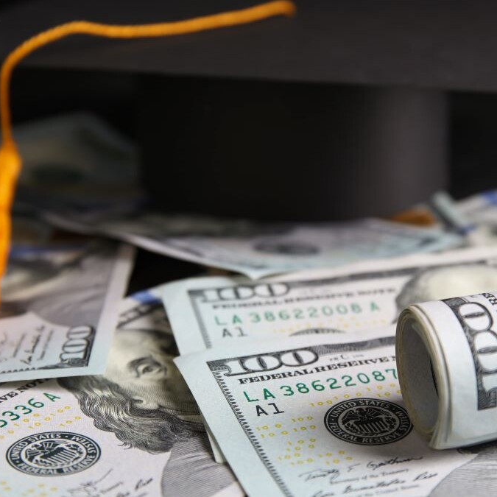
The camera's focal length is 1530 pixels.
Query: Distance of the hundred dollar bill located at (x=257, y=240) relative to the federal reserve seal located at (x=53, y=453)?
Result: Just about 11.6 centimetres.
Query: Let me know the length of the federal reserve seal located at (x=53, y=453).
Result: 1.9 centimetres or so.
